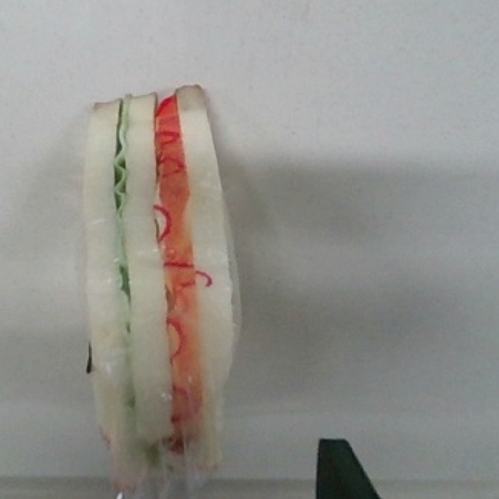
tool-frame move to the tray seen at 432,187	11.9 cm to the right, then 6.5 cm up, then 10.8 cm forward
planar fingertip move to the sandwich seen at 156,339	0.1 cm to the right, then 2.2 cm up
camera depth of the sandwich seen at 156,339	18.9 cm
